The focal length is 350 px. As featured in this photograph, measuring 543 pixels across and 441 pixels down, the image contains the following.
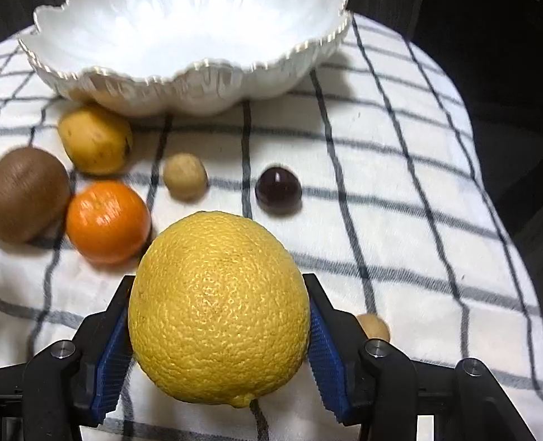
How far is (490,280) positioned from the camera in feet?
0.63

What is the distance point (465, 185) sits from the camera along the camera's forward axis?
0.768ft

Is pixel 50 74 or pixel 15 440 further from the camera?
pixel 50 74

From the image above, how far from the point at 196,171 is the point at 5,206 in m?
0.12

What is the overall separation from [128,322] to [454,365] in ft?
0.55

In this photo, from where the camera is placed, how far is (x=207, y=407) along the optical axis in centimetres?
14.3

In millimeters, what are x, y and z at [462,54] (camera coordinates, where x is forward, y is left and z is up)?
(575, -411, 324)

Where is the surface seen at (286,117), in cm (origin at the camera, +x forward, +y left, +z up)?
(25.9, -1.3, 7.9)

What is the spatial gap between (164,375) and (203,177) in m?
0.14

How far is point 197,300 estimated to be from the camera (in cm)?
8.0

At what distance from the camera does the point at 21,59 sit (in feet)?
0.99

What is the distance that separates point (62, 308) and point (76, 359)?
0.385ft

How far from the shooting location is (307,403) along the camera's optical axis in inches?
5.89

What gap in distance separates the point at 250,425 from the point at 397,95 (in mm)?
281

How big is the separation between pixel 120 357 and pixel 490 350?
0.20 metres

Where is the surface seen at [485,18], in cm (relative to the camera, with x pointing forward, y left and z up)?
(46.3, -41.3, 34.9)

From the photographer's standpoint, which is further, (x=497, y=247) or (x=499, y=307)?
(x=497, y=247)

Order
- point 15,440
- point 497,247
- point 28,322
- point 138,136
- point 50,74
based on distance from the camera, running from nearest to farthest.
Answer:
point 15,440 < point 28,322 < point 50,74 < point 497,247 < point 138,136

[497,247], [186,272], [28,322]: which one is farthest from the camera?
[497,247]

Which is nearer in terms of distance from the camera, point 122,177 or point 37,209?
point 37,209

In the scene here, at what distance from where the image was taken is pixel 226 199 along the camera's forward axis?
0.21 meters

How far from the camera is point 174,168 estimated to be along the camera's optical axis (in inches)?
7.81

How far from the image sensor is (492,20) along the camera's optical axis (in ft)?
1.47
